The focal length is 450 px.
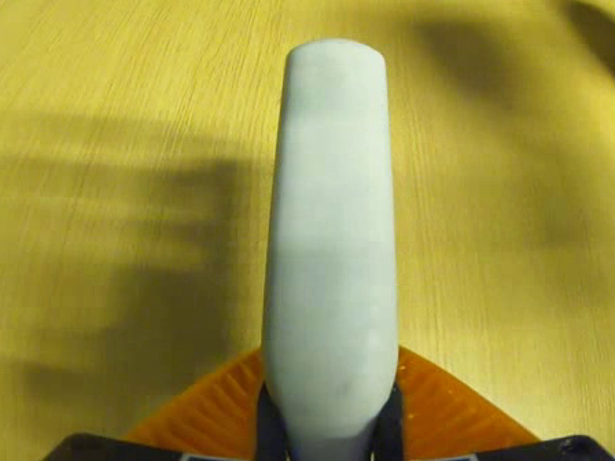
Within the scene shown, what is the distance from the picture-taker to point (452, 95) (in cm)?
32.6

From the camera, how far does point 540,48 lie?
37.6cm

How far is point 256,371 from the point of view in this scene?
0.132 metres

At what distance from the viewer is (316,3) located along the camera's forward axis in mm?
353

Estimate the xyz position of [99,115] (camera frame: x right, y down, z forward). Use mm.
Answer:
(-146, -84, 271)

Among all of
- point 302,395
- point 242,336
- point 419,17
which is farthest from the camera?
point 419,17

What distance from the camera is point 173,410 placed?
0.108 m

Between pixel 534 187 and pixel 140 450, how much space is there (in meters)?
0.313

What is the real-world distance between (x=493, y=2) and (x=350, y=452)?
505mm

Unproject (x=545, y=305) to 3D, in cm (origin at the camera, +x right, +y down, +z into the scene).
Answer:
(15.5, 6.3, 25.9)

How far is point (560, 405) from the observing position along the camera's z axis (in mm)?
229

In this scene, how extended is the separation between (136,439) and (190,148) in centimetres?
21.6

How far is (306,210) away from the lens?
0.123 m

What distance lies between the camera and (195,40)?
312mm

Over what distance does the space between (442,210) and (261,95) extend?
15.5cm

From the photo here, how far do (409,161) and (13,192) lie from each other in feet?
0.885

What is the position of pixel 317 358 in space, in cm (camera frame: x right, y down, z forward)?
(0.2, 3.9, 11.2)

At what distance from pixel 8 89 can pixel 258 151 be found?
0.211 meters

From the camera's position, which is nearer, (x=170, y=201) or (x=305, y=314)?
(x=305, y=314)

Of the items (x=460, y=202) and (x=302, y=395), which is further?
(x=460, y=202)

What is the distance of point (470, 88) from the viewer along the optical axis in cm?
33.4

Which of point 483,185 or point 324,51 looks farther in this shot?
point 483,185

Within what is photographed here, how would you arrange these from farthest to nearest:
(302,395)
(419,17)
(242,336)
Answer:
1. (419,17)
2. (242,336)
3. (302,395)
